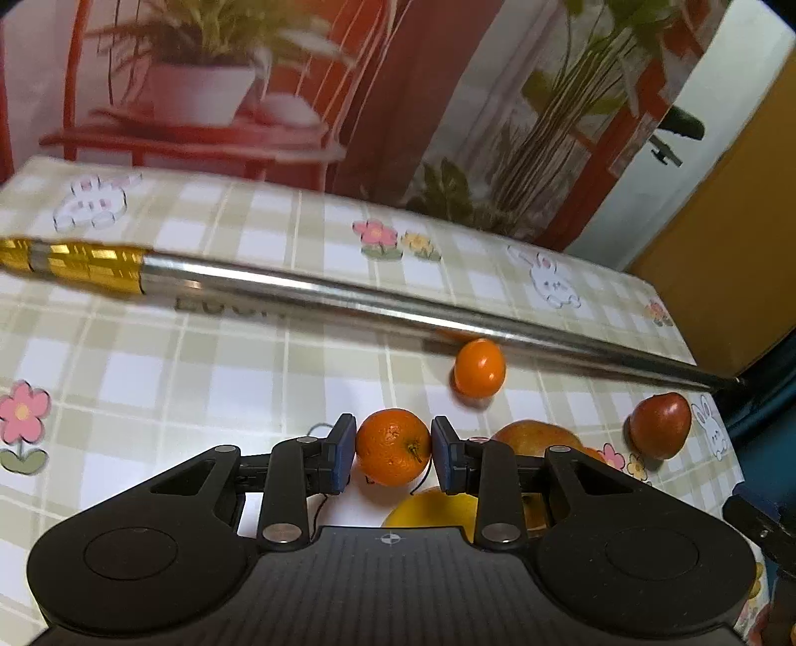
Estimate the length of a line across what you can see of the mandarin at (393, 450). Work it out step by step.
Physical span ≈ 3.2 cm
Edges: (393, 408), (393, 487)
Apparent span = 487 − 408 = 79 px
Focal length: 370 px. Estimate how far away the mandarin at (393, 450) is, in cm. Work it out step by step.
Distance = focal length × physical span ÷ apparent span = 370 × 3.2 ÷ 79 = 15.0 cm
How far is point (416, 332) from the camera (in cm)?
24.4
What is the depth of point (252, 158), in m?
0.447
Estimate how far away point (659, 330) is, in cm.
43.5
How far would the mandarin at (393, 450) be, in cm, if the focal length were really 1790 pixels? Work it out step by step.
Distance = focal length × physical span ÷ apparent span = 1790 × 3.2 ÷ 79 = 72.5 cm
